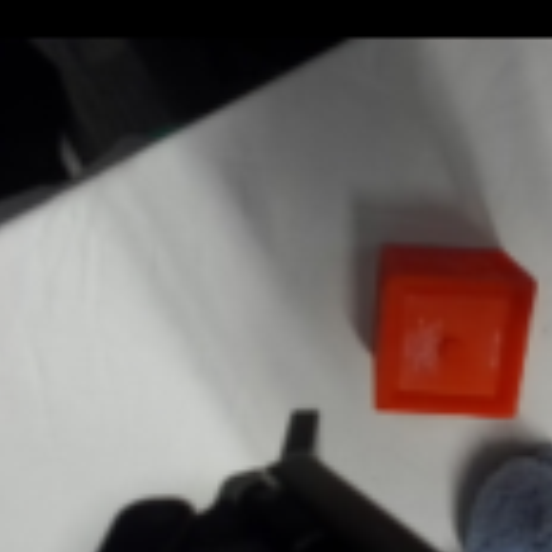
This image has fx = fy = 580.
lens-to-red cube @ <454, 330> distance (cm) = 20.8
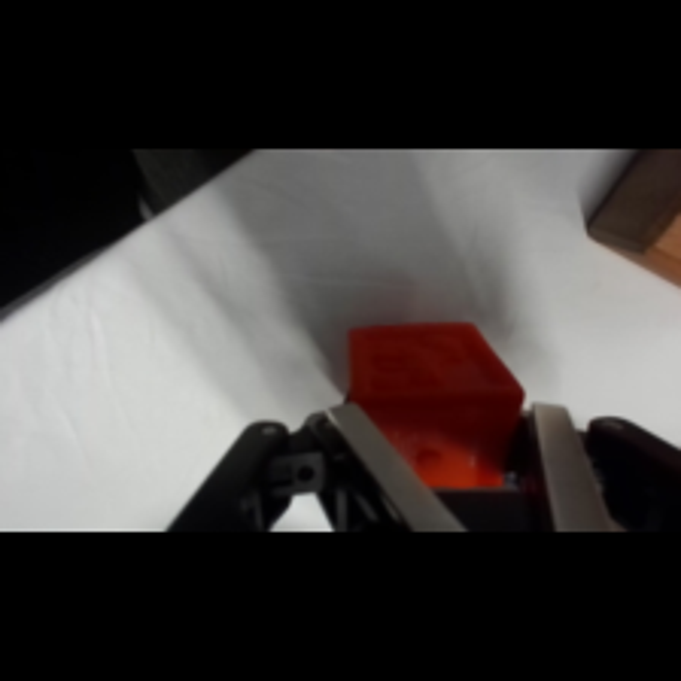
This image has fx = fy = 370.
lens-to-pixel <366, 320> distance (cm) = 17.7
